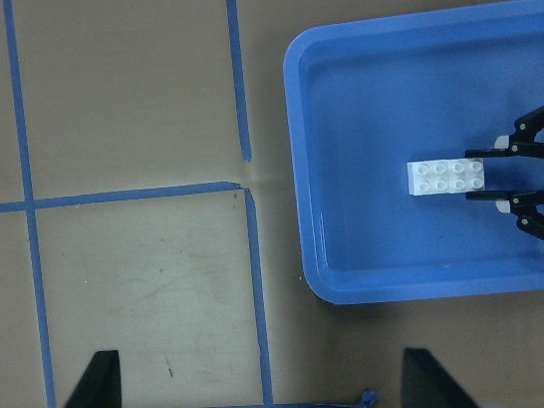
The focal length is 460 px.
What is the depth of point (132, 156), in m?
0.486
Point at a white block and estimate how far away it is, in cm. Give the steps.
Location: (460, 176)
Opposite edges: (409, 178), (483, 174)
Size in pixels = sqrt((483 - 409)^2 + (178 - 174)^2) = 74 px
Real size ≈ 6.8 cm
Depth = focal length * real size / size in pixels = 460 * 6.8 / 74 = 42.3 cm
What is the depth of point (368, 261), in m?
0.464
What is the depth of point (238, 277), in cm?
48.0
